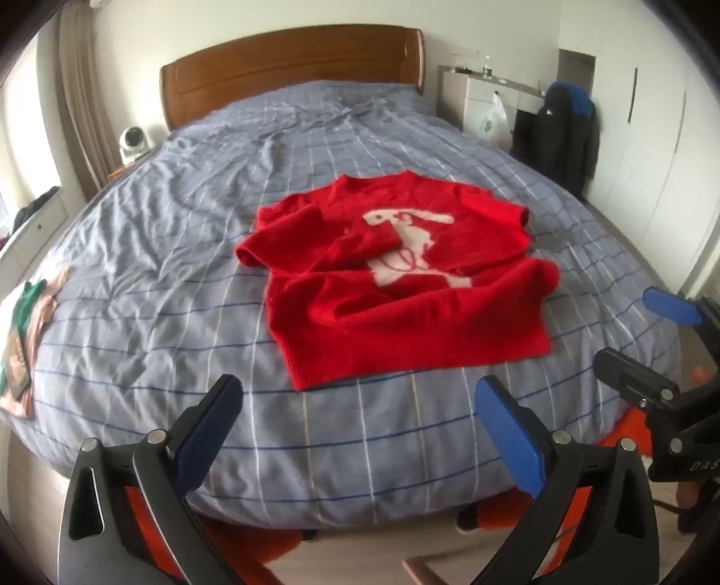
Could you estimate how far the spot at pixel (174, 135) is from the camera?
1213 mm or so.
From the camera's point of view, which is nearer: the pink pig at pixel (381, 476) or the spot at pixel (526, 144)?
I can't tell, because I don't see any pink pig.
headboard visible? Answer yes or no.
yes
